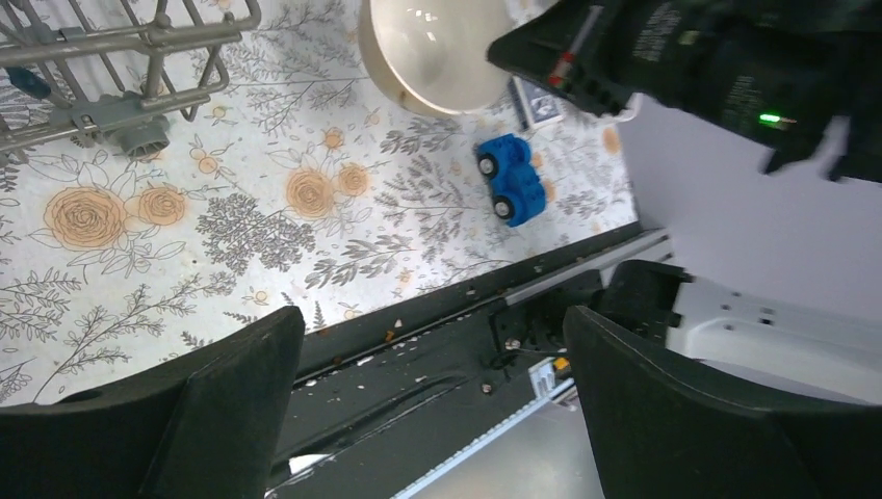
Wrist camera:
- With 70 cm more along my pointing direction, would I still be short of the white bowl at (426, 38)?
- Nope
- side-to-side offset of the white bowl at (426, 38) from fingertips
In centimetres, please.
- Estimate: 1.1 cm to the left.
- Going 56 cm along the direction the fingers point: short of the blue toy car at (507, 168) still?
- Nope
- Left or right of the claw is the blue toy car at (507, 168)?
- Right, judging by the image.
